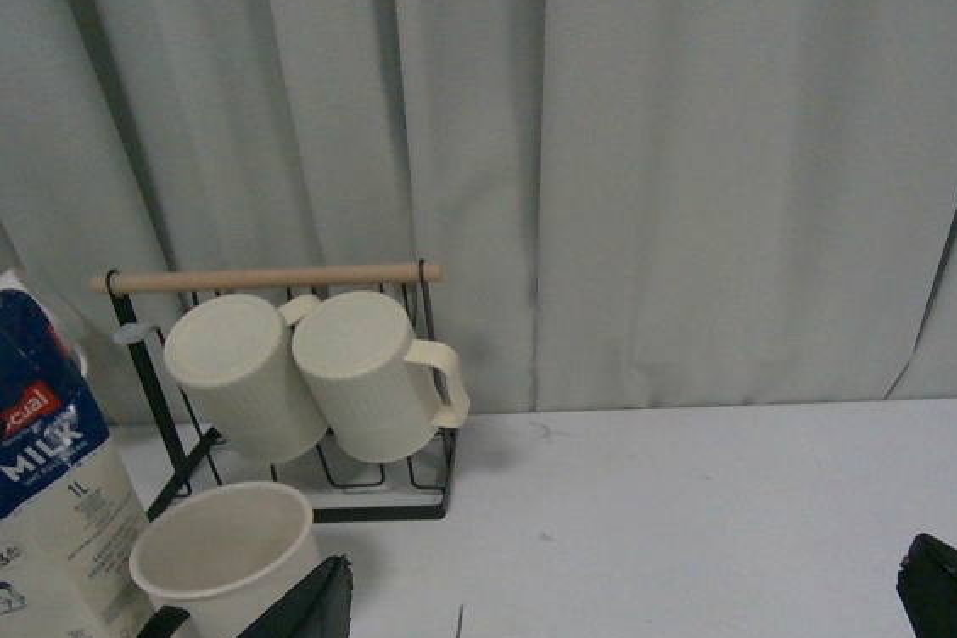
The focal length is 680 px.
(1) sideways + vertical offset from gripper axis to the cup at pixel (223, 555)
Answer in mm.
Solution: The alignment correction needed for the cup at pixel (223, 555) in the gripper frame is 208 millimeters to the left and 218 millimeters down.
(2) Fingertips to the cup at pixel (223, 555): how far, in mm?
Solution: The fingertips are 385 millimeters from the cup at pixel (223, 555).
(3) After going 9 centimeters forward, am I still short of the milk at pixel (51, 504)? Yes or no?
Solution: yes
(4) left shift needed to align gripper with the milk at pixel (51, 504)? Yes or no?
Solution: yes
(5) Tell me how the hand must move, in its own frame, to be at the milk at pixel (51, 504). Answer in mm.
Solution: The TCP reaches the milk at pixel (51, 504) after a tool-frame translation of 253 millimeters to the left, 138 millimeters down and 187 millimeters forward.
